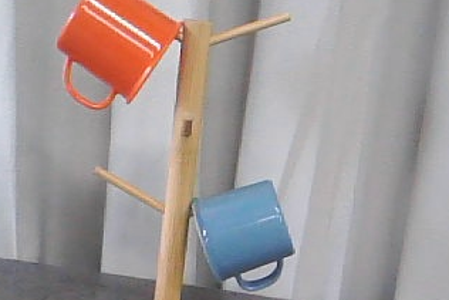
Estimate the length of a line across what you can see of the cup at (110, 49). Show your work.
Physical size ≈ 6.9 cm
Edge pixels: (67, 20), (148, 74)
Apparent size = √((148 - 67)² + (74 - 20)²) = 97 px
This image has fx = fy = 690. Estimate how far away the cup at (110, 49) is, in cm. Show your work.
Distance from the camera = focal length · physical size / apparent size = 690 · 6.9 / 97 = 49.1 cm
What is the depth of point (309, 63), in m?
0.657
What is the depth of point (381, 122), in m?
0.691
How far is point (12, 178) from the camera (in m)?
0.714
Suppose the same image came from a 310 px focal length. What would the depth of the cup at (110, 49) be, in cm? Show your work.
Distance from the camera = focal length · physical size / apparent size = 310 · 6.9 / 97 = 22.1 cm
